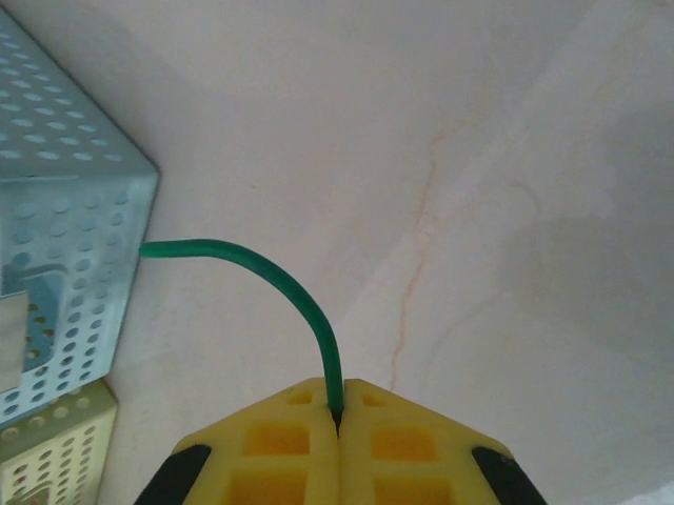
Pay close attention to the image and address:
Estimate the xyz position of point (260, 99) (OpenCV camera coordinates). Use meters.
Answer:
(-0.033, -0.068, 0.183)

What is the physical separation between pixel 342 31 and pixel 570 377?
0.468 feet

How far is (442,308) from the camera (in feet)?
0.49

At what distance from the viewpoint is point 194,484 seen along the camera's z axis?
0.181 feet

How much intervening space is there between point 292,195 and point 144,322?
6.56 inches

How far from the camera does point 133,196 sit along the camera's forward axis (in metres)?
0.23

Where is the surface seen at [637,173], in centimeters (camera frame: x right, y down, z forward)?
(8.1, -2.1, 10.9)

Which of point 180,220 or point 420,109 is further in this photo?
point 180,220

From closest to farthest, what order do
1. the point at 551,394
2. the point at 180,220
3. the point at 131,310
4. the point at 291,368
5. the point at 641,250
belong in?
the point at 641,250
the point at 551,394
the point at 291,368
the point at 180,220
the point at 131,310

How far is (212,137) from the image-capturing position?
0.21 m

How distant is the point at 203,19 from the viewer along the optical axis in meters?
0.19

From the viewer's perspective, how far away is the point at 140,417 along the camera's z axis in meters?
0.32

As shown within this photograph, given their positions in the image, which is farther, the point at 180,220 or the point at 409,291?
the point at 180,220

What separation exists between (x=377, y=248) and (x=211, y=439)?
0.352 ft

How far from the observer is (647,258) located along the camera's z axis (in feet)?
0.37

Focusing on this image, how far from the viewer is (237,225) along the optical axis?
207mm

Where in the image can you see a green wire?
[284,284]

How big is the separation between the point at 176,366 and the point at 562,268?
23.5cm
